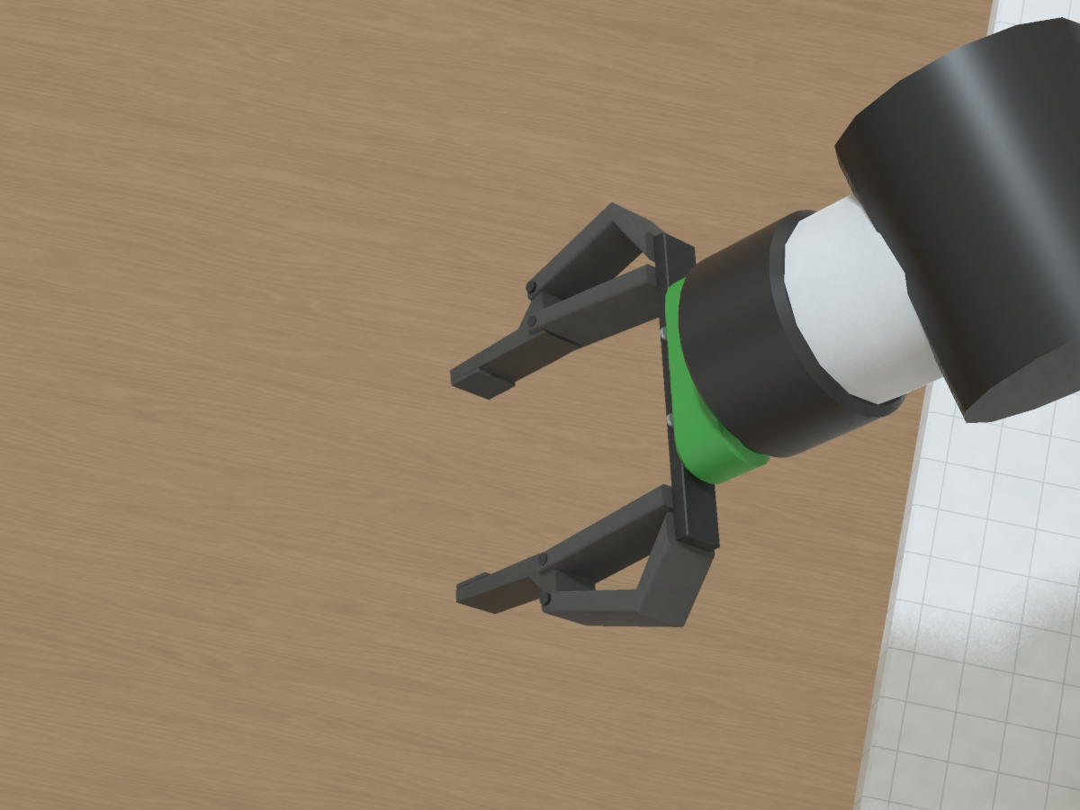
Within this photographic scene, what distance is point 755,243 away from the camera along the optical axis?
717 millimetres

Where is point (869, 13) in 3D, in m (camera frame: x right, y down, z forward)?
(0.282, -0.335, 1.866)

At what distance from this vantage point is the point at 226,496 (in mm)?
1752

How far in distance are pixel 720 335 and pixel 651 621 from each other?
0.107 metres

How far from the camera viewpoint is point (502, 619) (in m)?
1.723

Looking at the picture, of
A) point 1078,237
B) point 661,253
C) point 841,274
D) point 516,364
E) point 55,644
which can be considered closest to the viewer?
point 1078,237

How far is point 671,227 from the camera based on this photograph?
71.39 inches

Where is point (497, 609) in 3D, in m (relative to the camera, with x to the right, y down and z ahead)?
(-0.016, 0.077, 0.821)

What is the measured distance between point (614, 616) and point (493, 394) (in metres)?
0.139

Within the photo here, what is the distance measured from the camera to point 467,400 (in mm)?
1773

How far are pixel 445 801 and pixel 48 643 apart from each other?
33.7cm

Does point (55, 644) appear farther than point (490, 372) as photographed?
Yes

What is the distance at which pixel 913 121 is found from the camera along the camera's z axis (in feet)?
2.142

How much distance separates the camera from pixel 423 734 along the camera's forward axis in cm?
169.8

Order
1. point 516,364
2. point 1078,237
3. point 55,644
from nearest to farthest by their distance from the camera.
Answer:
1. point 1078,237
2. point 516,364
3. point 55,644

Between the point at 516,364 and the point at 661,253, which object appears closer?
the point at 661,253

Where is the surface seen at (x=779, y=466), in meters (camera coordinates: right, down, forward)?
(0.193, 0.050, 1.756)

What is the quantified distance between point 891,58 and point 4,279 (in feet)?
2.514

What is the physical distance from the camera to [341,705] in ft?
5.592

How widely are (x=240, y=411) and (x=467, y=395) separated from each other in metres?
0.184

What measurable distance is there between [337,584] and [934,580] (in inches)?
32.96

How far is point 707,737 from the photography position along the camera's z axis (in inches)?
66.76

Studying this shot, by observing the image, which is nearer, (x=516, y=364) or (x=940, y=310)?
(x=940, y=310)
